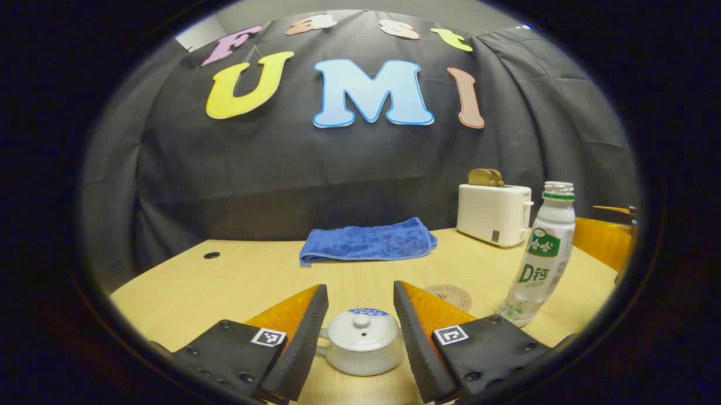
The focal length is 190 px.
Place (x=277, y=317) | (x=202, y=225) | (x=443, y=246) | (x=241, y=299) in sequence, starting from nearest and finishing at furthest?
1. (x=277, y=317)
2. (x=241, y=299)
3. (x=443, y=246)
4. (x=202, y=225)

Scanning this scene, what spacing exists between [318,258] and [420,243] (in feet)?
0.850

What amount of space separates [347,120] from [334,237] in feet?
1.295

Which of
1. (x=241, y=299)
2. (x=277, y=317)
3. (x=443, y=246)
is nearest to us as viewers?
(x=277, y=317)

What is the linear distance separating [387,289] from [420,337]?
26.6 centimetres

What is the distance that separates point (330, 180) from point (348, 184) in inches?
2.23

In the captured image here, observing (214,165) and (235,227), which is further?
(235,227)

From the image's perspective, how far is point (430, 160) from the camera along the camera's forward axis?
54.4cm

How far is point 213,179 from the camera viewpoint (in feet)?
1.552

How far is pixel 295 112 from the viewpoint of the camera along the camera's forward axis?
49.6 cm

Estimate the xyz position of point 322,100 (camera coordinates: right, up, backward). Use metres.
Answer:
(-0.120, 0.371, -0.503)

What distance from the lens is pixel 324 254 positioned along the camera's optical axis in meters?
0.426

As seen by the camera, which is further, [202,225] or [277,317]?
[202,225]

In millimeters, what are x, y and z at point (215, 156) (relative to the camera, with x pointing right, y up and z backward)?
(-483, 174, -462)

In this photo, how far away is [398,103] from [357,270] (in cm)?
55.6

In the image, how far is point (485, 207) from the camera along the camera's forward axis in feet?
1.339

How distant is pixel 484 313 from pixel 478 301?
34 mm

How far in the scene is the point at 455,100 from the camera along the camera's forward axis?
52.1 cm

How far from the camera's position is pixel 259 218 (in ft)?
1.748

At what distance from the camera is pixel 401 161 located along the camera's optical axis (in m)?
0.538

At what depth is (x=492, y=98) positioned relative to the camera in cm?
51.3

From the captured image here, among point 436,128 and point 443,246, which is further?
point 436,128

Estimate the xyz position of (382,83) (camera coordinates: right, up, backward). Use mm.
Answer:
(77, 452, -499)
